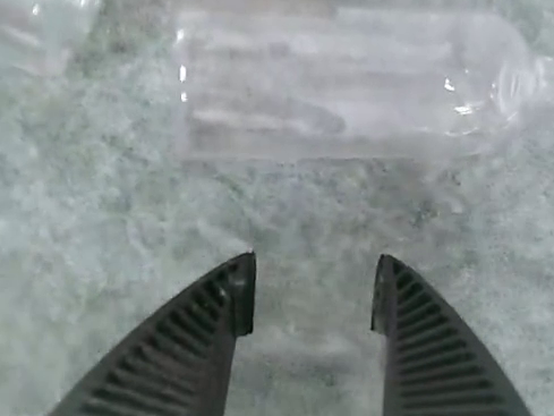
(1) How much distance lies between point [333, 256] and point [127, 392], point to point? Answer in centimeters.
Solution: 7.9
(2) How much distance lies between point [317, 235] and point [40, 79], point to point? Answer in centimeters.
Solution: 8.8
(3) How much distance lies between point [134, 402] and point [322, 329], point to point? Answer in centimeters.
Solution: 7.4
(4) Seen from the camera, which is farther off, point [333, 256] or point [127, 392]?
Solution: point [333, 256]
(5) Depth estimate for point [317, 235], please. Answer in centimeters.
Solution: 15.2
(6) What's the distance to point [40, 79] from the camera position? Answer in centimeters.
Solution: 14.3
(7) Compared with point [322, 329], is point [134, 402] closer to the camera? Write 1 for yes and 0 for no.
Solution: 1
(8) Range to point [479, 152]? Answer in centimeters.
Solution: 16.6
